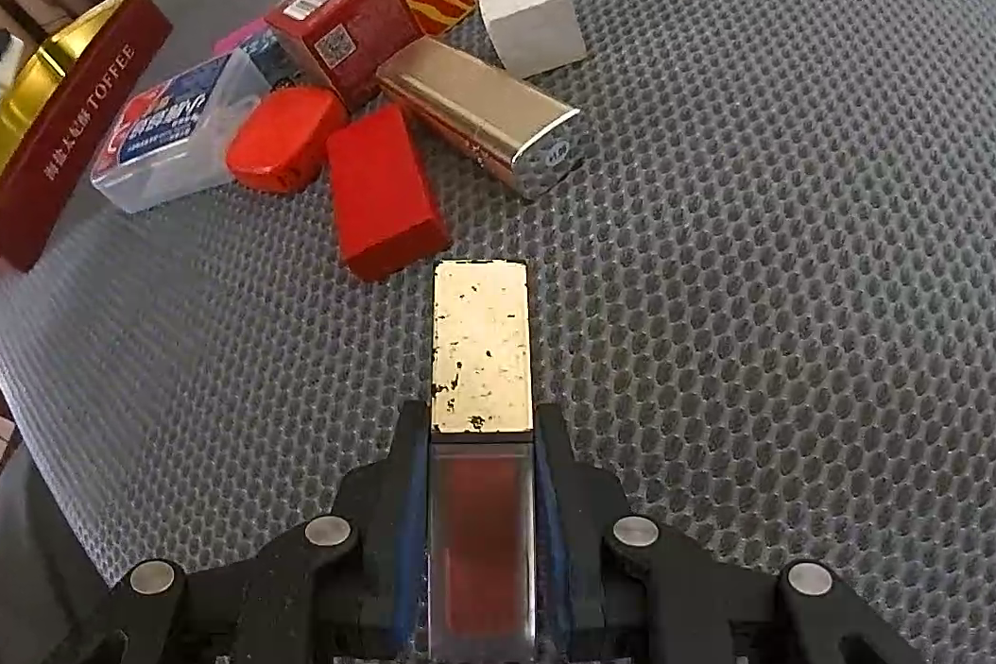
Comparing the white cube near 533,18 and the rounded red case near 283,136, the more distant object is the rounded red case.
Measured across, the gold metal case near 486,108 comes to 3 centimetres.
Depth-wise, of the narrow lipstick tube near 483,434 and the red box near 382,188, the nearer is the narrow lipstick tube.
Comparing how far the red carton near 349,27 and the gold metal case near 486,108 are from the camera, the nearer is the gold metal case.
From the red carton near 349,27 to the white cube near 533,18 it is 8 centimetres.
